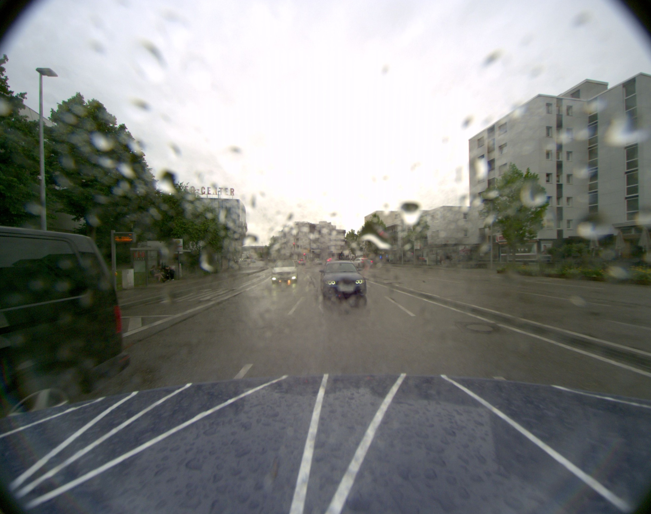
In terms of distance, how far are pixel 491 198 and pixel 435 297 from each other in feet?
52.1

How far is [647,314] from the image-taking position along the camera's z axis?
5.54 meters

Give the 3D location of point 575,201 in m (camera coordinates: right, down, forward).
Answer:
(30.41, -7.10, 27.93)

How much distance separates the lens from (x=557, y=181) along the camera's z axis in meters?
27.8

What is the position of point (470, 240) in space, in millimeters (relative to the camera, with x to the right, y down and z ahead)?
(23154, -3139, 36814)

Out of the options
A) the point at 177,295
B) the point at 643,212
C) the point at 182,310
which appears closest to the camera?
the point at 182,310

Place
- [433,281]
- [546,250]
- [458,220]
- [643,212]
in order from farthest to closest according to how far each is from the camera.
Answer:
1. [458,220]
2. [643,212]
3. [546,250]
4. [433,281]

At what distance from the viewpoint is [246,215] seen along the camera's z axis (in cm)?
4481

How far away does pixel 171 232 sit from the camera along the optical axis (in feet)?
87.1

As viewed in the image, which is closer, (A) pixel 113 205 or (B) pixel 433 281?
(B) pixel 433 281

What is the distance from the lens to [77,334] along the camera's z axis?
2.18 metres

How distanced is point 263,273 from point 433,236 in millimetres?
28559

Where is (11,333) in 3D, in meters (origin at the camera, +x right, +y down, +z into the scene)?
(-2.40, 0.56, 1.74)

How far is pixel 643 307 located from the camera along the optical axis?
614 cm

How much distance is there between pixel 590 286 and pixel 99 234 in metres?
34.7

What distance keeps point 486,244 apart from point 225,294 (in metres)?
35.6

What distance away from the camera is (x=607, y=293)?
26.8 feet

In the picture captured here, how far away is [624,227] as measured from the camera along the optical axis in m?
22.4

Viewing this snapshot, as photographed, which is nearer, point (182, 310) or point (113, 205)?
point (182, 310)

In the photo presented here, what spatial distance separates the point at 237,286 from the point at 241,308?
7.44 meters

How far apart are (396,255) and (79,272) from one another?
5556 centimetres

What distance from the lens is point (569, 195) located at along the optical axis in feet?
91.3

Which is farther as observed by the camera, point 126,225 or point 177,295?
point 126,225
